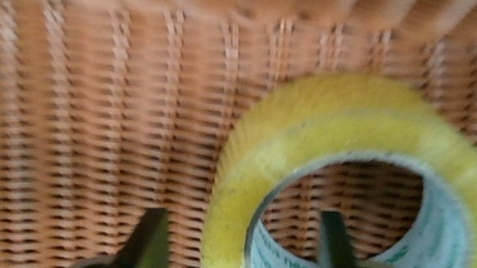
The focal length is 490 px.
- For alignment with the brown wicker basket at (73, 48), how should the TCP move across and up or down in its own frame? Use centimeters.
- Left: 7.4 cm; up: 6.7 cm
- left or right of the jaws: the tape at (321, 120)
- Right
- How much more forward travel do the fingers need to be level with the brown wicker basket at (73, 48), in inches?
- 1.8 in
